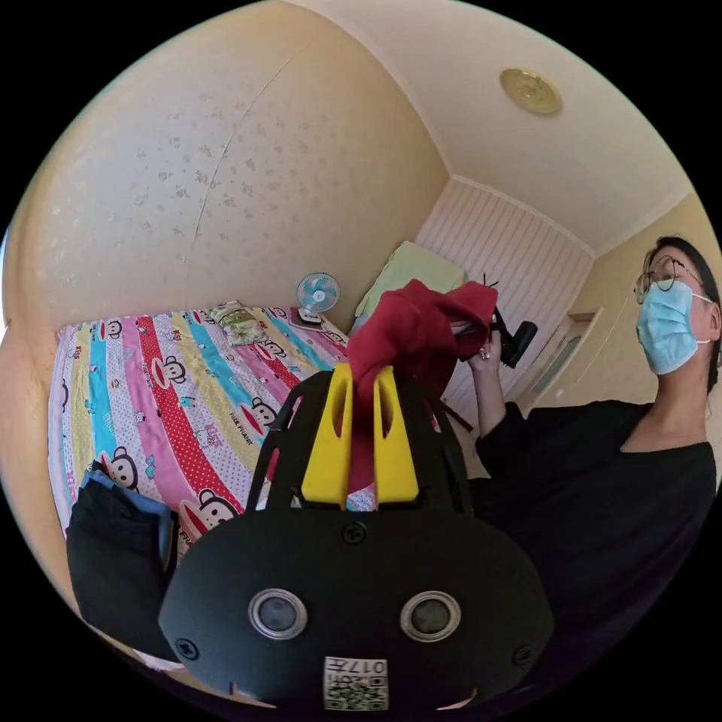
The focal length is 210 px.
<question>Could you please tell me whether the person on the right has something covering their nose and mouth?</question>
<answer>Yes, the person's nose and mouth are covered by a light blue face mask.</answer>
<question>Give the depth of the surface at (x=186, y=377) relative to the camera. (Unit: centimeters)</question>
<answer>77 centimetres.</answer>
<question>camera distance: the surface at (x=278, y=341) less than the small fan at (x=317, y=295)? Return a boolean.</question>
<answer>True</answer>
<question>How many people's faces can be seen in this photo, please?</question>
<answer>Just one.</answer>
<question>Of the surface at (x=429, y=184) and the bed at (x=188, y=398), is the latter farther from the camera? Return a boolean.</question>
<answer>False</answer>
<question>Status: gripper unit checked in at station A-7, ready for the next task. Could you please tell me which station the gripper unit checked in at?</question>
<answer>The gripper unit checked in at station A-7.</answer>
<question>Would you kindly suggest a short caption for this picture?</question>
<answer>Gripper holding red cloth in a bedroom</answer>
